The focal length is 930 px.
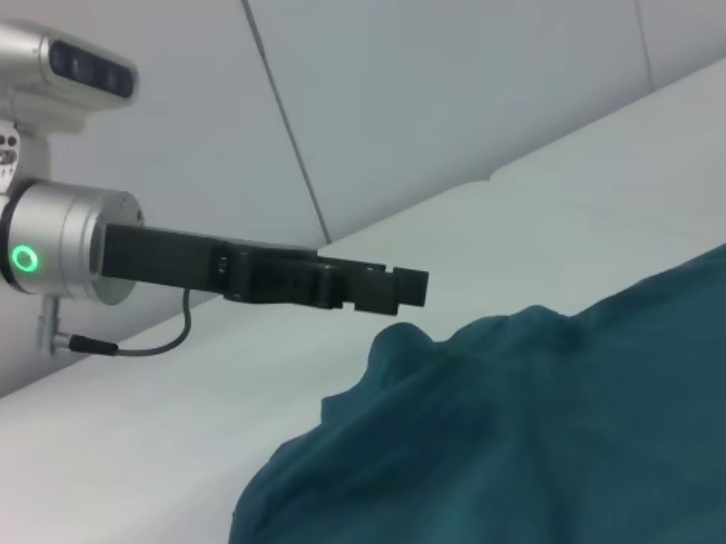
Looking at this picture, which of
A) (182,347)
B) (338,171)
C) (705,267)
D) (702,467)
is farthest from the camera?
(338,171)

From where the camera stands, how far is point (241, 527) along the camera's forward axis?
48.0cm

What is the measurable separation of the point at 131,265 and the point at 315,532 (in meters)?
0.16

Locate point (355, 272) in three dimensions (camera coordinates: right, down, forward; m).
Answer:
(-0.004, 0.000, 0.447)

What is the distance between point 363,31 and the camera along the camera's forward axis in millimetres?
854

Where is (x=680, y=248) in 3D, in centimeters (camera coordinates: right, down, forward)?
(21.6, -1.6, 63.8)

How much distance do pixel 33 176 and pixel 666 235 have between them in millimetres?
428

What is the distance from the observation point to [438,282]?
0.72 m

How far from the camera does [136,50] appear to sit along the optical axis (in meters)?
0.79

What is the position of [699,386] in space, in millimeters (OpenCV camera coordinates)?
(172, 59, 478)

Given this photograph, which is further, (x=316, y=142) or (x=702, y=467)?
(x=316, y=142)

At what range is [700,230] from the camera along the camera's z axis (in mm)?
652

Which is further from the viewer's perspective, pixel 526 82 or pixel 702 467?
pixel 526 82

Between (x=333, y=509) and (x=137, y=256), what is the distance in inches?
6.34

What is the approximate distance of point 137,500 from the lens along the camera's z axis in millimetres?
573

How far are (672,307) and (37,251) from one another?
1.175ft

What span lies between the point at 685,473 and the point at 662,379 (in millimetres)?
76

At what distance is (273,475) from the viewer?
513 millimetres

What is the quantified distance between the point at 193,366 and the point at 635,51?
0.56 meters

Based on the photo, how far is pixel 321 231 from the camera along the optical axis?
0.90 metres

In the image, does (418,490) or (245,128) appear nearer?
(418,490)

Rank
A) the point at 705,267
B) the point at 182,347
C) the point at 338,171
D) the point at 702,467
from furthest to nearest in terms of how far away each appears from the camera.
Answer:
1. the point at 338,171
2. the point at 182,347
3. the point at 705,267
4. the point at 702,467

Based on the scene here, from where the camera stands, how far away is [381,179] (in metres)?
0.90
